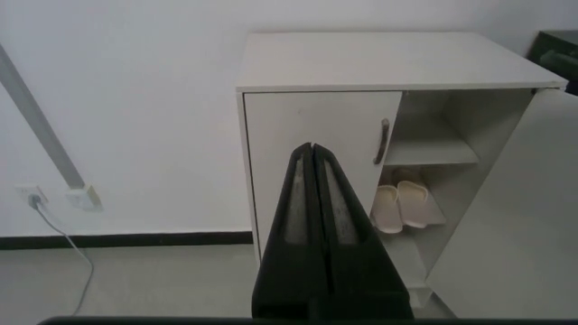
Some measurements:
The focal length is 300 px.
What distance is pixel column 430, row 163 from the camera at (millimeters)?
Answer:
721 mm
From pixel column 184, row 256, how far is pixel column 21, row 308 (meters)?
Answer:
0.579 m
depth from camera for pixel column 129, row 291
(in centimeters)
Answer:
112.1 cm
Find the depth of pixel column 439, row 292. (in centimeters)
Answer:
93.7 cm
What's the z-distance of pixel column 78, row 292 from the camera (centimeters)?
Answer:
111.9 cm
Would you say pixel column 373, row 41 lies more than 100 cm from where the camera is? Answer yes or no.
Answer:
no
